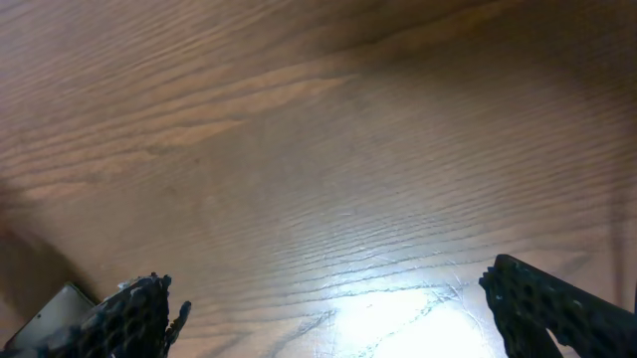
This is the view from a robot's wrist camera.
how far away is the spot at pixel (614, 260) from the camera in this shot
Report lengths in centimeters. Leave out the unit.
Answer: 22.4
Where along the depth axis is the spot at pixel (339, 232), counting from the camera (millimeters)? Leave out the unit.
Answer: 268
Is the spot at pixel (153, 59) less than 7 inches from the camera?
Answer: No.
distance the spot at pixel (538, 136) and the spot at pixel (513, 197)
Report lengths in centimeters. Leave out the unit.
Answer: 4.7
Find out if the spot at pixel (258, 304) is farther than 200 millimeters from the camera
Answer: Yes.
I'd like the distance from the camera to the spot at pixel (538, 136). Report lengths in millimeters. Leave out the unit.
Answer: 232
